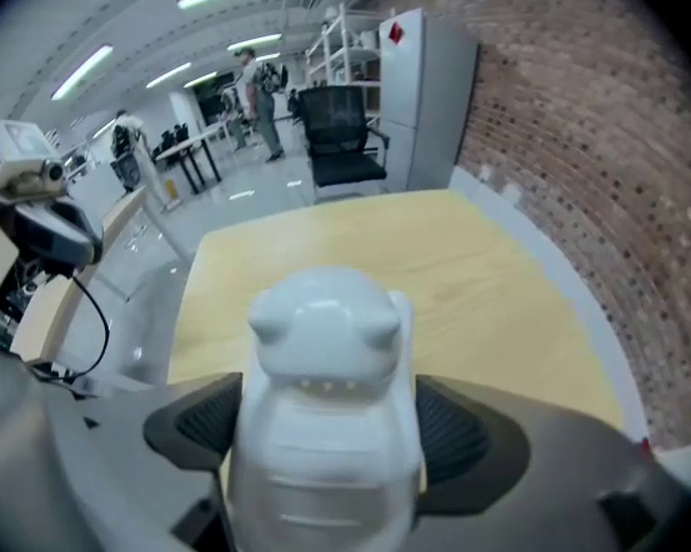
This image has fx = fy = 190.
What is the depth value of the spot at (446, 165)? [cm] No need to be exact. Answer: 146 centimeters
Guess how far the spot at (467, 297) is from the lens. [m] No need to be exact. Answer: 0.22 meters
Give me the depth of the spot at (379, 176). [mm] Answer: 1166 millimeters
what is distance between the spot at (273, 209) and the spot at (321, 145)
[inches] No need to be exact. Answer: 30 inches
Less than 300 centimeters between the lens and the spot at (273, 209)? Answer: Yes
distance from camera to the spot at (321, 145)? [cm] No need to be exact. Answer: 123 centimeters
